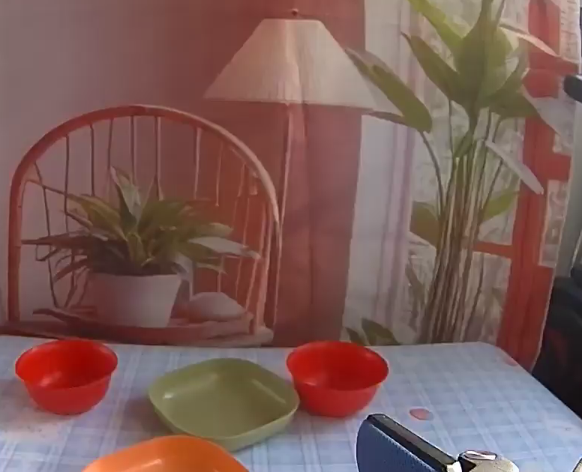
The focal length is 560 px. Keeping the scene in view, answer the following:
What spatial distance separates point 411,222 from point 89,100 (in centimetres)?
51.5

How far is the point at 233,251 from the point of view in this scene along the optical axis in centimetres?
84.5

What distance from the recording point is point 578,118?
86.9 centimetres

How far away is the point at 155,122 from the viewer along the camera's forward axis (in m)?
0.77

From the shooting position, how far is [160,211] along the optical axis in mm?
807

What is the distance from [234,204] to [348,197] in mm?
172

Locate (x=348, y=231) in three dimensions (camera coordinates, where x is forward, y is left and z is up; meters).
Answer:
(0.865, -0.089, 0.008)

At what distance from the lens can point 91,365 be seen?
24.46 inches

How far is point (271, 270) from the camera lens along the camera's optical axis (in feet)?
2.85

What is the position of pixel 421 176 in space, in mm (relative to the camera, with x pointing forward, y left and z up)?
(851, -204, 93)

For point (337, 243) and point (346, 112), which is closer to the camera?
point (346, 112)

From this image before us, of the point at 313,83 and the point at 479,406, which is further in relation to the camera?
the point at 313,83

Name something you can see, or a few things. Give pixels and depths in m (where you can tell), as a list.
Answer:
- printed backdrop (163,64): 0.746 m
- checked tablecloth (463,440)
- green plate (222,401): 0.614 m

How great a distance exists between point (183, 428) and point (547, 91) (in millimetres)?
755

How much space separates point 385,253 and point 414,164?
0.484 ft

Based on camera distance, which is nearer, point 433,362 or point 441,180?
point 433,362

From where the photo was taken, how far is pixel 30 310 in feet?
2.70

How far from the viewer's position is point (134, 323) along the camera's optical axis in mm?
848
